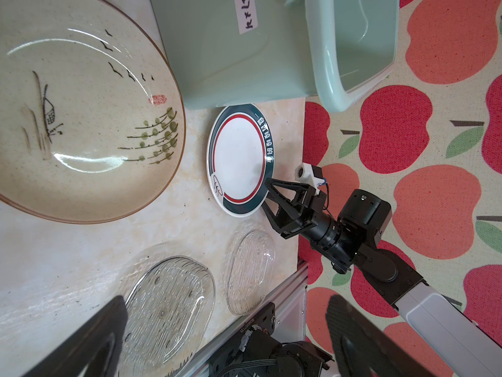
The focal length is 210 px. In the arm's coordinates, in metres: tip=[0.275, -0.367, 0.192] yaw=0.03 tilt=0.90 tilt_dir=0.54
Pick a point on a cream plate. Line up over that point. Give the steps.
Cream plate: at (57, 117)
Where the gripper would land: (94, 229)
Offset right in the image ≈ -0.026 m
Offset up in the image ≈ 0.099 m
Image right, in the arm's axes = (cos(yaw), sin(yaw)) = (cos(0.03), sin(0.03)) = (1.000, 0.030)
Image up, in the arm's axes = (-sin(yaw), cos(yaw)) = (-0.030, 1.000)
Move = offset right × image right + offset up × image up = -0.026 × (1.000, 0.030) + 0.099 × (-0.030, 1.000) = (-0.029, 0.098) m
Target = tip + move = (0.275, -0.367) + (-0.029, 0.098) = (0.246, -0.269) m
Distance to move = √((-0.029)² + 0.098²) = 0.102 m
Lined up to begin with (within 0.02 m)? 0.102 ≥ 0.02, so no
